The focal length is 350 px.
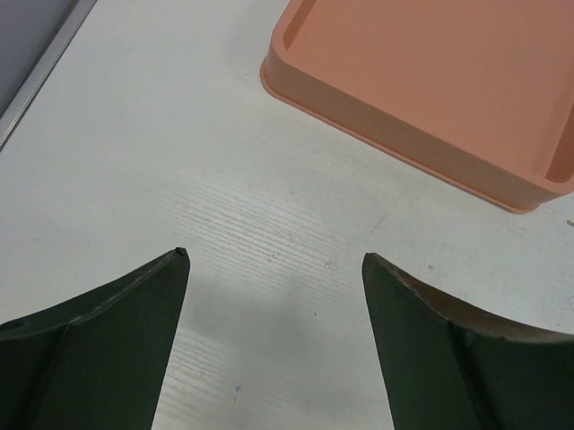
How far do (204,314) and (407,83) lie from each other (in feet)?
0.689

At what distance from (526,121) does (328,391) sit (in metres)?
0.238

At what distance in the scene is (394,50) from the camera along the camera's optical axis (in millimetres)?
253

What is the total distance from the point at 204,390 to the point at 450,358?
0.597 feet

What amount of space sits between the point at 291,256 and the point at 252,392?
0.087 m

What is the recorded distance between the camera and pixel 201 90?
0.804 ft

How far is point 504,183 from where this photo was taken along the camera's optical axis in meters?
0.236

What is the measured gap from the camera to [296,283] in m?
0.230

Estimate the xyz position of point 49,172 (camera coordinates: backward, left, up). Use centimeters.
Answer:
(-22.4, 15.1, 3.0)

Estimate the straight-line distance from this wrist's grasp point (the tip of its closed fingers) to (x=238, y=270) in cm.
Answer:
8.3

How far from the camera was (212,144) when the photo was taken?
23.9 centimetres

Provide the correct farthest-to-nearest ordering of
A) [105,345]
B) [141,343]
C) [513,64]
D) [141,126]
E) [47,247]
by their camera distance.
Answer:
[513,64] → [141,126] → [47,247] → [141,343] → [105,345]

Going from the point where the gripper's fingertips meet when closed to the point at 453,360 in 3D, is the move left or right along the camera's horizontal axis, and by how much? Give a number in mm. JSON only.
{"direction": "right", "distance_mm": 38}

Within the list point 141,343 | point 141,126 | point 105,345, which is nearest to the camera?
point 105,345

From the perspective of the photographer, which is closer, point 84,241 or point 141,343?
point 141,343

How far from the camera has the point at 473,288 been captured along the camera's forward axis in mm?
245

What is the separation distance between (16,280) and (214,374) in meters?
0.133

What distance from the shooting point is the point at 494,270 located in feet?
0.816

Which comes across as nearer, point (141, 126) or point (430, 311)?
point (430, 311)

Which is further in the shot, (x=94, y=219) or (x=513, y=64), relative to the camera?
(x=513, y=64)

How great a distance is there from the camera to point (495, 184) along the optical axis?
24.1 cm

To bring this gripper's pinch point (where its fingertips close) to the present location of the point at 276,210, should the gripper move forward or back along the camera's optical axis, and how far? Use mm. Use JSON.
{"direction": "forward", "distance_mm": 88}

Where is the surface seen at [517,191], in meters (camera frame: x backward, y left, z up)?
(-0.237, -0.158, 0.019)

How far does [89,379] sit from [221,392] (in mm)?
153

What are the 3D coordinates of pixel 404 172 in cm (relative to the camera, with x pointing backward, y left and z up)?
(-25.3, -8.6, 3.4)

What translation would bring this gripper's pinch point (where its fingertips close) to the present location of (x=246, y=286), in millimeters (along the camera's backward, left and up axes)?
(-77, 20, -26)

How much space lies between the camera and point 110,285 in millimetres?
104
